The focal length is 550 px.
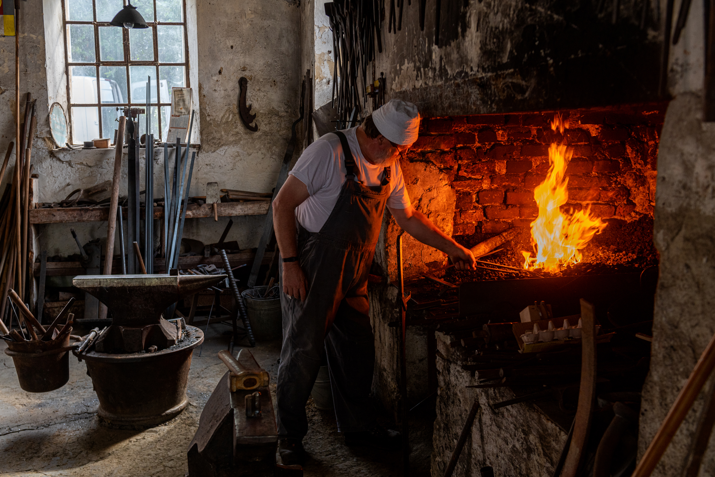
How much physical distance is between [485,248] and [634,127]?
1.16m

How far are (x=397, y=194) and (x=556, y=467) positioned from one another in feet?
5.40

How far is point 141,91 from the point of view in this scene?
19.7 feet

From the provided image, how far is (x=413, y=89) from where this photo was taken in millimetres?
2650

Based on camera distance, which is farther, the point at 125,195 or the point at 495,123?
the point at 125,195

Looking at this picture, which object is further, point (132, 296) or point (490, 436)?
point (132, 296)

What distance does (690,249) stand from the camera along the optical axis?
3.84 feet

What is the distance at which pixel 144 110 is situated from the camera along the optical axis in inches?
234

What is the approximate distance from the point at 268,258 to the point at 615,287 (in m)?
3.99

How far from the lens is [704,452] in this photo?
1.02 m

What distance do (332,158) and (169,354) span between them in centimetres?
158

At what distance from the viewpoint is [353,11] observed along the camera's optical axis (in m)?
3.44

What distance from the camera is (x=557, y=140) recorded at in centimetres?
334

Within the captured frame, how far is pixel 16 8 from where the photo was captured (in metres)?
5.26

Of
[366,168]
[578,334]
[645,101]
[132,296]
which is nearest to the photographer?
[645,101]

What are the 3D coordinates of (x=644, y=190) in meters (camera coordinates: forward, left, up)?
(3.49, -1.82, 0.31)

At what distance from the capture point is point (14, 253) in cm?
522

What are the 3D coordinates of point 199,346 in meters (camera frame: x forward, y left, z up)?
(4.71, 1.34, -0.91)

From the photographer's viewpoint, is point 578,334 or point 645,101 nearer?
point 645,101

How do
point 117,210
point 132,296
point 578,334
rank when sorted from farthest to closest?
point 117,210 > point 132,296 > point 578,334

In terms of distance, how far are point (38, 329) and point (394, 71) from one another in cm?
265

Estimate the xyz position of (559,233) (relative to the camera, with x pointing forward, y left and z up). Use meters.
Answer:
(3.36, -1.23, 0.03)

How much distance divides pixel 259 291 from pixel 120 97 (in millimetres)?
2711
